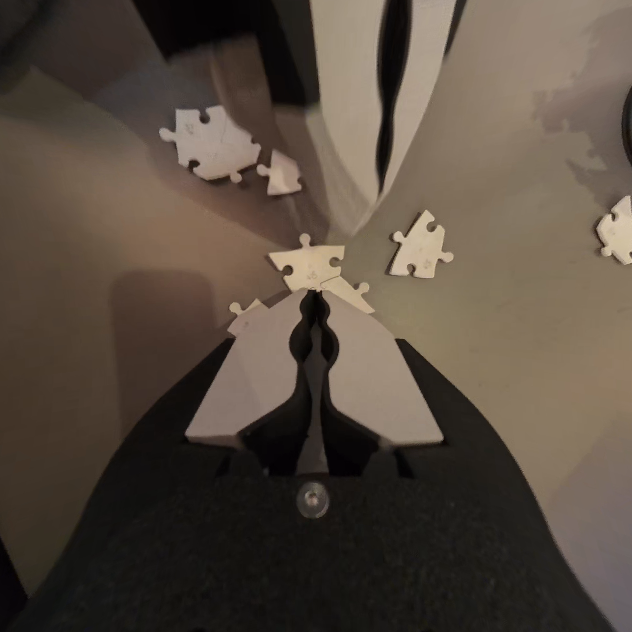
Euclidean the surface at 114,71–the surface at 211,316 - 138 millimetres
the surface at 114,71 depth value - 139 millimetres
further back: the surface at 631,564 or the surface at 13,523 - the surface at 631,564
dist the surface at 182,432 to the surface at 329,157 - 80 millimetres
